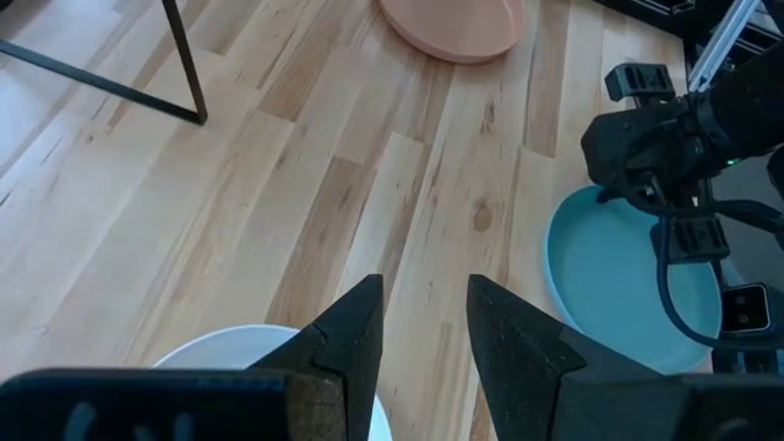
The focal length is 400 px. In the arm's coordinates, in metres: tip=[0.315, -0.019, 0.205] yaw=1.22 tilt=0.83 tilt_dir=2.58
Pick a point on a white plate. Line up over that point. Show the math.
White plate: pixel (227, 349)
Spot straight below the gripper: (347, 373)
Error right in the image ≈ -0.087 m
Error up in the image ≈ 0.013 m
Image right, in the arm's axes = (cos(yaw), sin(yaw)) = (cos(1.22), sin(1.22)) = (0.344, 0.939)
Image up, in the arm's axes = (-sin(yaw), cos(yaw)) = (-0.939, 0.344)
Move = error right · image right + error up · image up = -0.087 · (0.344, 0.939) + 0.013 · (-0.939, 0.344) = (-0.042, -0.077) m
Goal = tip + move = (0.315, -0.019) + (-0.042, -0.077) = (0.273, -0.096) m
Distance to move = √((-0.042)² + (-0.077)²) = 0.088 m
Lined up before moving (within 0.02 m)? 0.088 ≥ 0.02, so no
